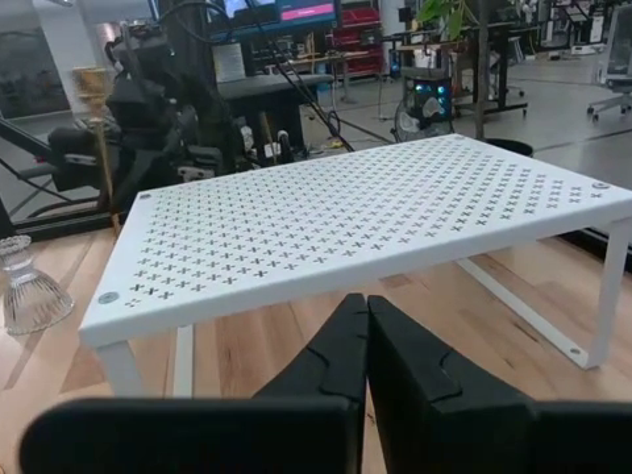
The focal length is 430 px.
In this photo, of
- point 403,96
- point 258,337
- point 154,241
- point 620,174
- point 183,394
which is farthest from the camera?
point 403,96

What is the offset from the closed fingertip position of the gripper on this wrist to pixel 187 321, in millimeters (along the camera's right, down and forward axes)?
(-76, 22, 101)

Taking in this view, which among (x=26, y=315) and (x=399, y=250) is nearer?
(x=399, y=250)

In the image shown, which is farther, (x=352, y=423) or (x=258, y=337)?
(x=258, y=337)

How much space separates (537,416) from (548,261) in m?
0.46

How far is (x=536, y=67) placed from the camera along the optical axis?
4.03 m

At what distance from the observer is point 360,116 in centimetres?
385.1

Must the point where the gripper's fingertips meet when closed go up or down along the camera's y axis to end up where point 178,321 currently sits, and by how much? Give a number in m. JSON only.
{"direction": "down", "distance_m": 0.022}

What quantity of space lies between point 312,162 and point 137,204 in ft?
0.51

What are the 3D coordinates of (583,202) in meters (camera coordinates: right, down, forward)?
(0.162, -0.021, 0.252)

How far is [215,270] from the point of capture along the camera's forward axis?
231 millimetres

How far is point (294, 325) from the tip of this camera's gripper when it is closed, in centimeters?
29.6

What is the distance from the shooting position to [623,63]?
325.3cm

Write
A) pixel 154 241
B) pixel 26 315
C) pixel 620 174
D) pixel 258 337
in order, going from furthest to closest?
pixel 620 174
pixel 26 315
pixel 258 337
pixel 154 241

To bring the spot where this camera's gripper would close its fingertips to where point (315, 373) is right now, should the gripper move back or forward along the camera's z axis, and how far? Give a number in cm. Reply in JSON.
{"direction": "back", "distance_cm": 4.5}

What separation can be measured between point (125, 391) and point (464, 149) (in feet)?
1.04

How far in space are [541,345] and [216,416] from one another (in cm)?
36.0

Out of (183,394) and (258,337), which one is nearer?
(183,394)

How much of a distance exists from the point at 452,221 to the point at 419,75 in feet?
12.22

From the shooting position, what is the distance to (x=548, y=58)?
3942mm

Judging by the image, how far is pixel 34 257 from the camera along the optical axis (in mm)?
615

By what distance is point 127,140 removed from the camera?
469 mm

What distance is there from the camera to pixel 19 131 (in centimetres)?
63.5

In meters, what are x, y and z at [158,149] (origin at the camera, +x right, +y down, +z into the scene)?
(-0.174, -0.097, 0.477)

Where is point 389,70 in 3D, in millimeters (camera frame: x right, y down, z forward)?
(665, -1512, 3865)

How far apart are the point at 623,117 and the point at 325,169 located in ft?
13.49

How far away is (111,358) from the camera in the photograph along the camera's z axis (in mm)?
207
